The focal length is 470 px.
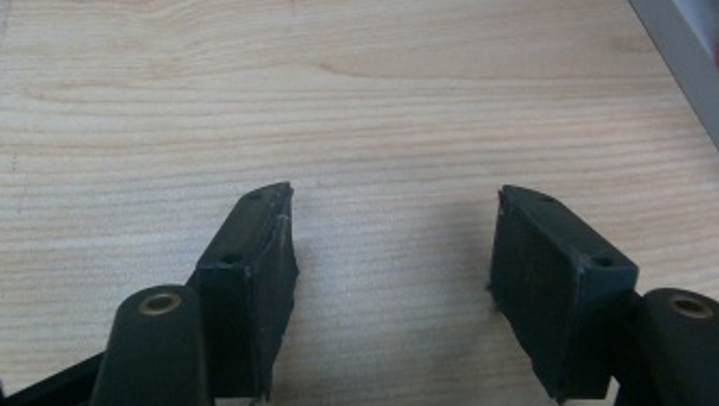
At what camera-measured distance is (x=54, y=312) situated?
0.336 feet

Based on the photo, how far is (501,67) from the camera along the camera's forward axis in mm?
139

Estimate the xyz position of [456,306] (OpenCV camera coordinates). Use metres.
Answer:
(0.022, 0.023, 0.106)

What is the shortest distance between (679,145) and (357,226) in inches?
3.59

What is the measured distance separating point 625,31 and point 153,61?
0.146 m

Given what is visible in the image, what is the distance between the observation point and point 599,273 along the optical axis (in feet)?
0.224

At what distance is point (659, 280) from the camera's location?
0.360 feet

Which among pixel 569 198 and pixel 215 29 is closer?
pixel 569 198

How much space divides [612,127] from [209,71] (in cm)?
11.5

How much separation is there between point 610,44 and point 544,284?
103 millimetres

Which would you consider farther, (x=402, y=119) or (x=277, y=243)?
(x=402, y=119)

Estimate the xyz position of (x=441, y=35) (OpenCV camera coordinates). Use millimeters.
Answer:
(25, -52, 145)

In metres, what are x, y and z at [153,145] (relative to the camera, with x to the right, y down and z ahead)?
(-0.055, -0.016, 0.124)

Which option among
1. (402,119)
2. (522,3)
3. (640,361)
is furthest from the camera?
(522,3)

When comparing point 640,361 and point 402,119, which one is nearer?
point 640,361

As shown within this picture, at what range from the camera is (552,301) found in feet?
0.246

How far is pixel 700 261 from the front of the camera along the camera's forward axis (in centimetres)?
11.2

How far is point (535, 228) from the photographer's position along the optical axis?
8.0 centimetres

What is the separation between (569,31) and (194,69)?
0.116m

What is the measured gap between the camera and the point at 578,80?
0.137m

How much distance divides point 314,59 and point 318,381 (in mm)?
91

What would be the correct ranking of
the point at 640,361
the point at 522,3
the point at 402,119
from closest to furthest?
the point at 640,361
the point at 402,119
the point at 522,3

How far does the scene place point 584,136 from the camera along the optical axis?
128 millimetres
